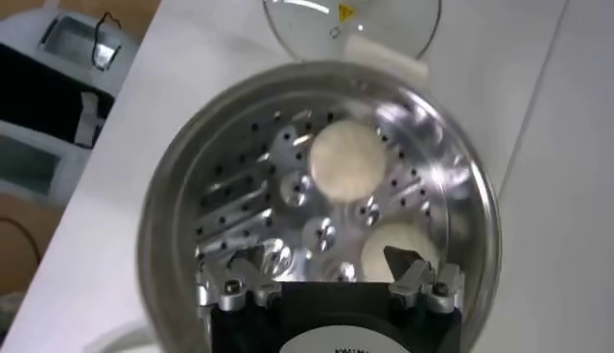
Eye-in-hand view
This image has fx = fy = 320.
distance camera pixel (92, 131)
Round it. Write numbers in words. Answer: thirty-five inches
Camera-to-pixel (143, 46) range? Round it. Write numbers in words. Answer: eighteen inches
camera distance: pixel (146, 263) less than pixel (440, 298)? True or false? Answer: false
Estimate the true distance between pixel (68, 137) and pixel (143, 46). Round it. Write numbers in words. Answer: twenty-four inches
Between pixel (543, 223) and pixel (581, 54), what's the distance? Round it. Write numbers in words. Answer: twelve inches
